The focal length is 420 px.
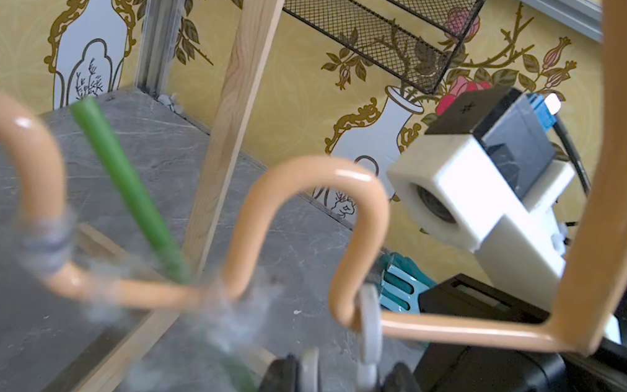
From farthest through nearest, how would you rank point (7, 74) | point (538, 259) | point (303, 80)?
1. point (303, 80)
2. point (7, 74)
3. point (538, 259)

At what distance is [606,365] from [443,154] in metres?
0.082

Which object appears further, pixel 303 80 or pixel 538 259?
pixel 303 80

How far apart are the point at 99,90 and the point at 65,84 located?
0.226 ft

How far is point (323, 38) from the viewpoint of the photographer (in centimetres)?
62.3

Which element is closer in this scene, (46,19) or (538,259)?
(538,259)

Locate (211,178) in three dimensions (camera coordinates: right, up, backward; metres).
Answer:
(-0.084, 0.016, -0.352)

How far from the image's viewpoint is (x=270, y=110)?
0.714m

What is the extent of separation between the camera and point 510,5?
1.656ft

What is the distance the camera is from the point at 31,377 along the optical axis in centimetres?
37.6

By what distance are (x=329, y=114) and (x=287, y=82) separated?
8.7 cm

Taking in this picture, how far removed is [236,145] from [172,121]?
1.322 ft

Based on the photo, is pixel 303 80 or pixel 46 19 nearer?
pixel 46 19

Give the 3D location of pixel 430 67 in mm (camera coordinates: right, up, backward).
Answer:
(169, 175, -573)

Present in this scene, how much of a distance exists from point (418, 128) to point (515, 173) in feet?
1.688

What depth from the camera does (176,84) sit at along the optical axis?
771 millimetres

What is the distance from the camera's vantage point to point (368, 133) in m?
0.661

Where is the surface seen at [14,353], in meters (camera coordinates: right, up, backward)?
(-0.255, -0.123, -0.384)

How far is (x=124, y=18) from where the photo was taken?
2.133 ft

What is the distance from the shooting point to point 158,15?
68.8cm

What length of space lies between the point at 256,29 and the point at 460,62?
14.86 inches

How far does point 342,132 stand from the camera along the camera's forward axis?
2.224 feet

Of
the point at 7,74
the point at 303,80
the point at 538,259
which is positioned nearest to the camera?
the point at 538,259
